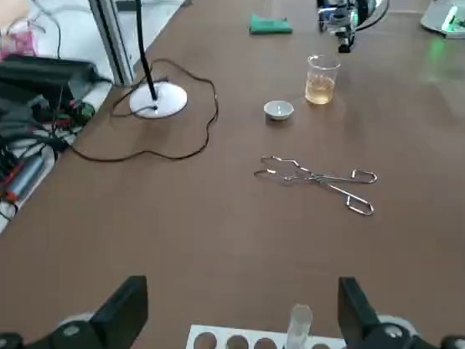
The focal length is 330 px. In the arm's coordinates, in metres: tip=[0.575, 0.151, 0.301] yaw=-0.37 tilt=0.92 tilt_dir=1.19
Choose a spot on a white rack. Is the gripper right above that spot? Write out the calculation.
White rack: pixel (219, 343)
Going straight down, the gripper lands: below the picture
Gap right in the picture ≈ -0.035 m
Gap up in the picture ≈ 0.037 m
Picture right, in the arm's axes = (cos(yaw), sin(yaw)) = (cos(-0.37), sin(-0.37)) = (0.932, -0.362)
Picture up, in the arm's axes = (-sin(yaw), cos(yaw)) = (0.362, 0.932)
Move = gap right · picture right + gap up · picture up = -0.035 · (0.932, -0.362) + 0.037 · (0.362, 0.932) = (-0.019, 0.047) m
Target = tip + move = (0.575, 0.151) + (-0.019, 0.047) = (0.556, 0.198) m
Distance to move = √((-0.019)² + 0.047²) = 0.051 m
Lined up (within 0.02 m)? 0.051 ≥ 0.02, so no
